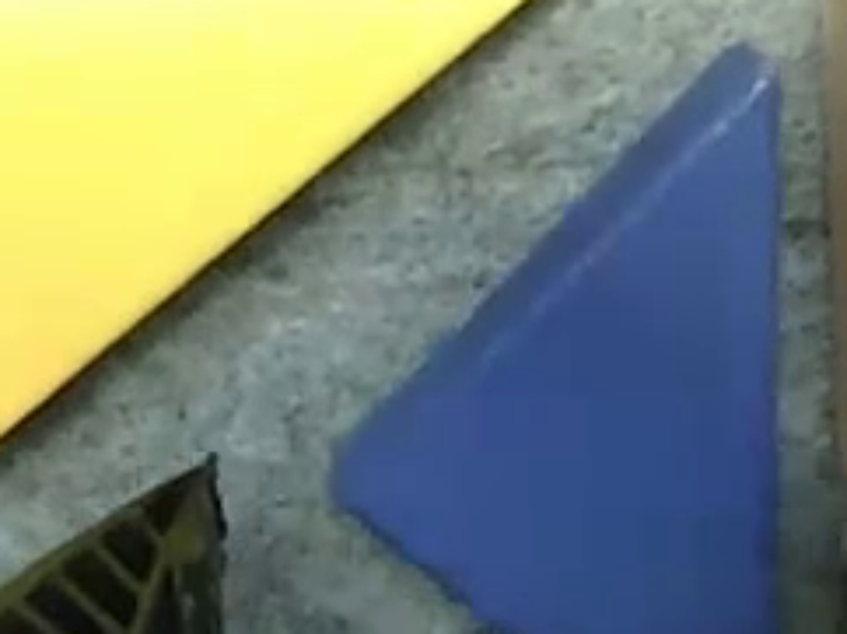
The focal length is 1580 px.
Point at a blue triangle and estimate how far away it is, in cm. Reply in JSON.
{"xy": [572, 467], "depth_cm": 12.3}
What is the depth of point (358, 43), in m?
0.111
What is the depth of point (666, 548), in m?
0.125
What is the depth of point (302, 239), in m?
0.126
